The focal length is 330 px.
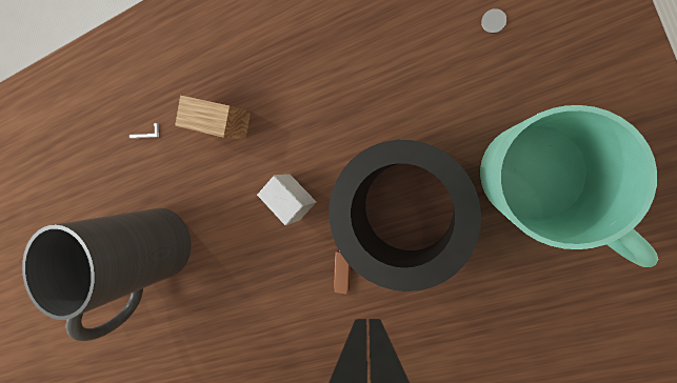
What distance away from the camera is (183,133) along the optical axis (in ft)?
1.147

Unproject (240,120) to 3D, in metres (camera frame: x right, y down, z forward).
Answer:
(-0.089, -0.068, 0.312)

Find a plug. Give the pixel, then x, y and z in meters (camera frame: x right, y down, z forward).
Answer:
(341, 275), at (0.005, 0.073, 0.302)

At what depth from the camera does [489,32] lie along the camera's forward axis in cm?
24.7

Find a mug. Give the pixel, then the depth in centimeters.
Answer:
(574, 180), 23.7 centimeters

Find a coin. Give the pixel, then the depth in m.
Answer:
[494,21], 0.245 m

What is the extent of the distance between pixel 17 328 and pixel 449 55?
0.584 meters

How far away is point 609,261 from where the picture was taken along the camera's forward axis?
238mm

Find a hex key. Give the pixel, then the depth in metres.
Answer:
[147,135], 0.359 metres

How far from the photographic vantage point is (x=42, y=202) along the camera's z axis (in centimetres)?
42.0

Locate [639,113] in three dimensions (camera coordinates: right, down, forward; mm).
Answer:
(224, -59, 222)

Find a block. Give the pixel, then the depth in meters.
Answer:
[286,198], 0.285 meters

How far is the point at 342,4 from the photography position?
11.21 inches

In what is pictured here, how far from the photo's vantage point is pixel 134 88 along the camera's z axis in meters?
0.365

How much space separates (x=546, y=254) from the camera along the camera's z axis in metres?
0.252

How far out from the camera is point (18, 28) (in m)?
1.547
